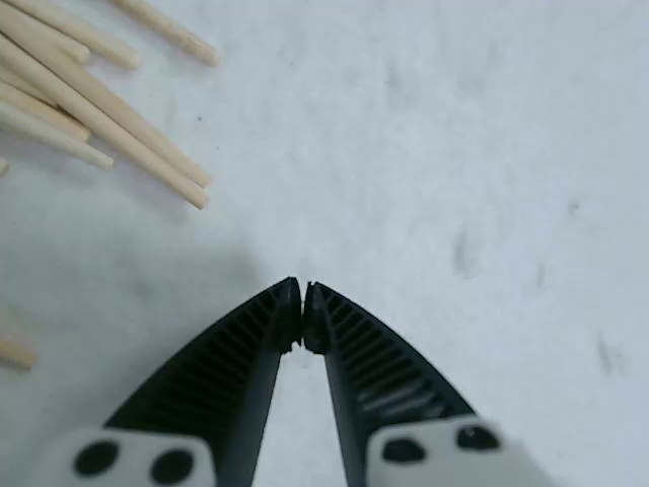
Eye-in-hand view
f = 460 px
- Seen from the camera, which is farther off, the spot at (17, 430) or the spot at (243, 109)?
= spot at (243, 109)
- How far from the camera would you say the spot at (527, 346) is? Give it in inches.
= 8.0
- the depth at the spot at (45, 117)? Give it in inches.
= 5.5
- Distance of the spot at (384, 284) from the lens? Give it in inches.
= 7.1
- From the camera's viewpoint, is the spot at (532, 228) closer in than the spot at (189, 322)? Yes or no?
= no
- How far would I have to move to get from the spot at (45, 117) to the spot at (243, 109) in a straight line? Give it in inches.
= 2.5
